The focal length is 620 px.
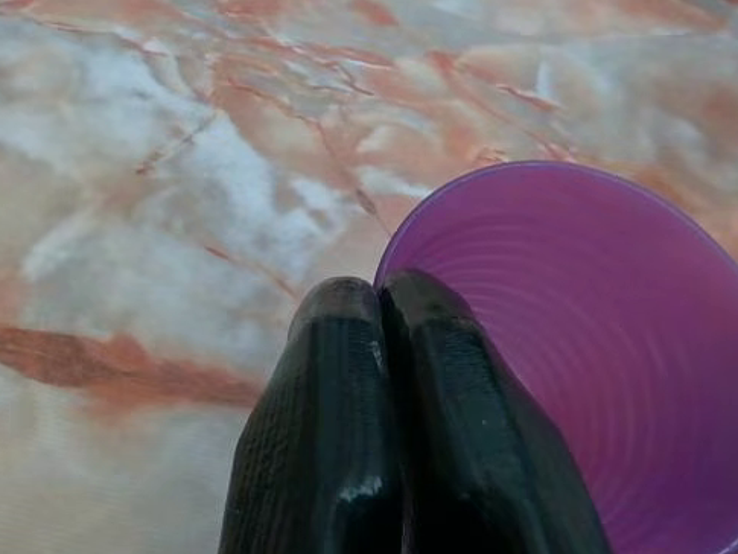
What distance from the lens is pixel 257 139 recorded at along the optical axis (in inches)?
9.59

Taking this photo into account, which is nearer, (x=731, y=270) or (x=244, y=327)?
(x=731, y=270)

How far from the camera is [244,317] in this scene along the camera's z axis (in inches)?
7.79

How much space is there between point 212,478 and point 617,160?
225mm

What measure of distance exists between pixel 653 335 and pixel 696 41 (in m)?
0.31

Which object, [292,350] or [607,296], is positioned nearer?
[292,350]

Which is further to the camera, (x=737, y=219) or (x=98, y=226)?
(x=737, y=219)

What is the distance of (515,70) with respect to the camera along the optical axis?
1.023ft

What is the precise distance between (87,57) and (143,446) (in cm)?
16.9

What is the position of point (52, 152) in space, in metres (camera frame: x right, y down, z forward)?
(-0.115, -0.045, 0.217)

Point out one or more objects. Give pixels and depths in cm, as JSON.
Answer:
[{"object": "cup", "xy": [613, 378], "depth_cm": 14.8}]

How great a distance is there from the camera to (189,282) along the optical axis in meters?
0.20

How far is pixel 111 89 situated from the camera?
0.24m

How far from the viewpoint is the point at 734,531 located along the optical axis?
10.2 centimetres

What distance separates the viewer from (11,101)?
0.23m

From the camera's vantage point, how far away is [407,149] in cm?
26.0

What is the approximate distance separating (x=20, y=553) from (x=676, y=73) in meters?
0.37

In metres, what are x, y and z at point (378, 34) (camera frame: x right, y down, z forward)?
(0.004, -0.120, 0.303)
